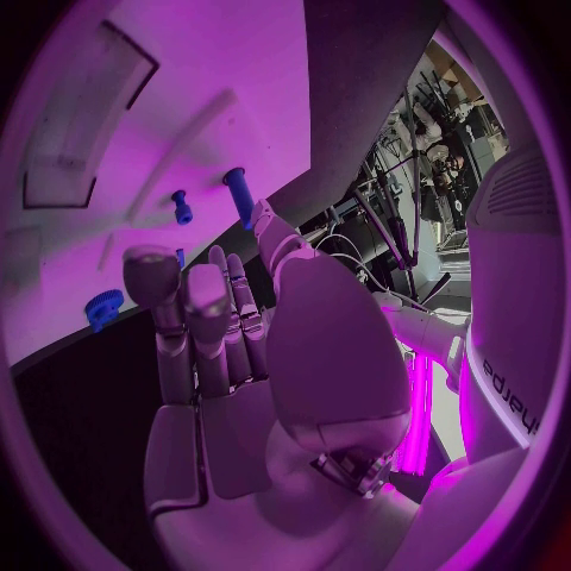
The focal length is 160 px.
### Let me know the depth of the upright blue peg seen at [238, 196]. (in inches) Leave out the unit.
4.9

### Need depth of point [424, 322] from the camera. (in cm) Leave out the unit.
30.2

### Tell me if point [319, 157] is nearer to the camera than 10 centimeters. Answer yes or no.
No.

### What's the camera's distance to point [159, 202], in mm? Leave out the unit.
98

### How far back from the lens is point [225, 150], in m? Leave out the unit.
0.099

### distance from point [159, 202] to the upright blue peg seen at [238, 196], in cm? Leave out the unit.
6.5

